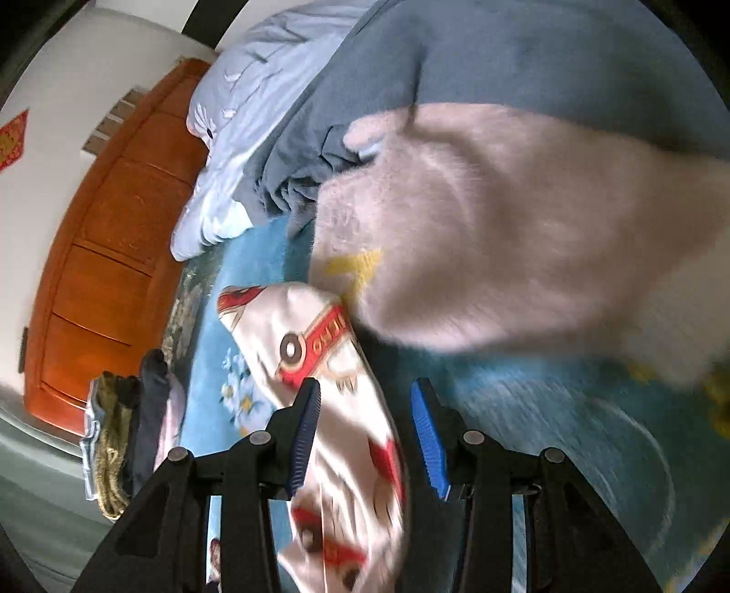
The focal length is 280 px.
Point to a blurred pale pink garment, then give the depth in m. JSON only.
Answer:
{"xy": [525, 228], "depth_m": 0.102}

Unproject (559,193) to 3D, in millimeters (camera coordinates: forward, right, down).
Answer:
(94, 87, -53)

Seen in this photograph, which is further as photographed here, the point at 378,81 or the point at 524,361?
the point at 378,81

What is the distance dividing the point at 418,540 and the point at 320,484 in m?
0.062

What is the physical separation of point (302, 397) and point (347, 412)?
0.041 meters

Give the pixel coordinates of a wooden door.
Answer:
(114,237)

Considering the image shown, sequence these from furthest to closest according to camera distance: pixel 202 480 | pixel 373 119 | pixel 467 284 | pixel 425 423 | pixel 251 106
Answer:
pixel 251 106
pixel 373 119
pixel 467 284
pixel 425 423
pixel 202 480

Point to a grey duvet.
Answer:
(502, 55)

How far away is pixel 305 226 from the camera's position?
0.277 m

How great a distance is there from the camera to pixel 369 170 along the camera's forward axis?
0.170 meters

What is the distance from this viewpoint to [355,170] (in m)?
0.185

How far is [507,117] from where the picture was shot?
115mm

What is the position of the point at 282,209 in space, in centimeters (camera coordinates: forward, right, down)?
(30.5, -9.6, -12.1)

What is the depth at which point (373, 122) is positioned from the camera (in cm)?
16.8

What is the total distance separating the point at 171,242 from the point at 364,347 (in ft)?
2.801

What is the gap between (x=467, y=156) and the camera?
127 millimetres

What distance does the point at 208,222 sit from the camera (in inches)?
19.05

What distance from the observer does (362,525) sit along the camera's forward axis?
0.348 ft

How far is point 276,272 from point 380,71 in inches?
8.74

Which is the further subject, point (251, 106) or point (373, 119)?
point (251, 106)
